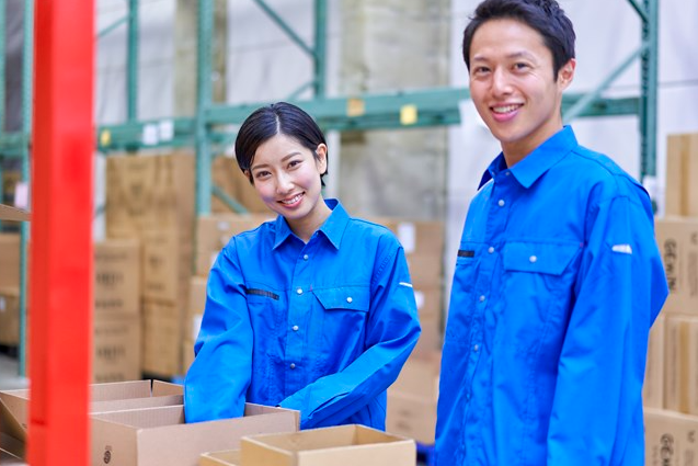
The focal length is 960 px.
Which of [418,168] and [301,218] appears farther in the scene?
[418,168]

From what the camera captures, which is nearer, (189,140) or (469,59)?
(469,59)

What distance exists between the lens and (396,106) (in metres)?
4.80

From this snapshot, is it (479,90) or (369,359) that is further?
(369,359)

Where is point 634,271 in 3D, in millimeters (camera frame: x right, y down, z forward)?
(461, 62, 1539)

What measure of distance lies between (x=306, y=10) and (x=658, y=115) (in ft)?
9.80

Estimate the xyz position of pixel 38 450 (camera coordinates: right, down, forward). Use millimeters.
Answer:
(-360, 252, 1121)

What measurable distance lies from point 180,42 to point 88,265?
6675 mm

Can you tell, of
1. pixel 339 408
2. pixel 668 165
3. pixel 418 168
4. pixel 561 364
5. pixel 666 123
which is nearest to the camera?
pixel 561 364

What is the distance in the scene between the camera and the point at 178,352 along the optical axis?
6760mm

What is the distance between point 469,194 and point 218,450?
174 inches

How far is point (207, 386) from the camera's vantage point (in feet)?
6.34

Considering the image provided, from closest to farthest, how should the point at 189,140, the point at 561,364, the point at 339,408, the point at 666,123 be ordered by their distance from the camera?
the point at 561,364 < the point at 339,408 < the point at 666,123 < the point at 189,140

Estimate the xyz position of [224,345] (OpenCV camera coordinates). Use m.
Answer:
(-0.27, 0.24, 2.05)

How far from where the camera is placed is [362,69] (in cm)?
587

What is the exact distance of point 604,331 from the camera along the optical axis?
59.3 inches

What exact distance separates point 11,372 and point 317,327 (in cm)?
618

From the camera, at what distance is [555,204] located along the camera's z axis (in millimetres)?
1623

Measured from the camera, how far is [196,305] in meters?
5.67

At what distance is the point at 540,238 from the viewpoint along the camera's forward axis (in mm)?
1618

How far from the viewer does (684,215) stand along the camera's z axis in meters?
3.85

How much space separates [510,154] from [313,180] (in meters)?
0.56

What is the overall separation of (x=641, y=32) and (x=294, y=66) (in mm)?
2872
